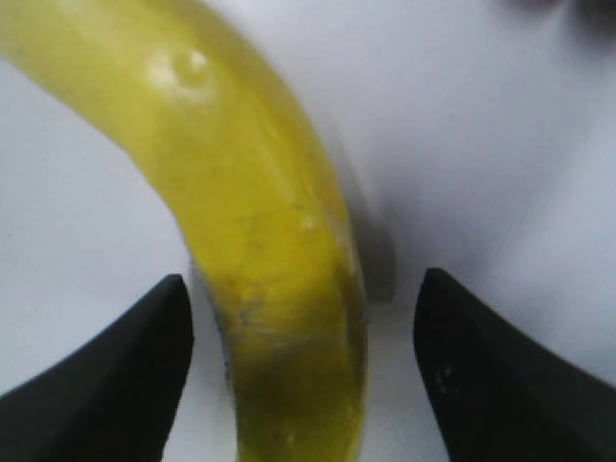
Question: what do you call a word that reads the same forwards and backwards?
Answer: it's called a palindrome, like 'level'.

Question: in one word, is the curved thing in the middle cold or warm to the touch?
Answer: unknown

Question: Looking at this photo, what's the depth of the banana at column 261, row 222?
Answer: 0.087 metres

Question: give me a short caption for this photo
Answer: gripper poised over a yellow banana

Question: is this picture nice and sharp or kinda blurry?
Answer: it's pretty blurry overall, with soft edges and little fine detail.

